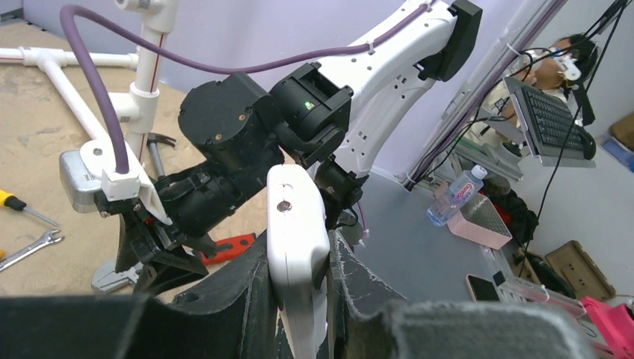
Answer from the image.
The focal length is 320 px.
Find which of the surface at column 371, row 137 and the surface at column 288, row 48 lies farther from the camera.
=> the surface at column 288, row 48
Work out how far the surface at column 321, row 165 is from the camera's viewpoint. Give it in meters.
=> 0.568 meters
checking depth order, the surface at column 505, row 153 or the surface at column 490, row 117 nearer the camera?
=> the surface at column 490, row 117
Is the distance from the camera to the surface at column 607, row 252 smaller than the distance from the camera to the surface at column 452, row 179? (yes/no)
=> no
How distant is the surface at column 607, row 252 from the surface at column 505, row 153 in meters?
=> 1.622 meters
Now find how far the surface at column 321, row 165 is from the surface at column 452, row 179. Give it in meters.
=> 0.676 meters
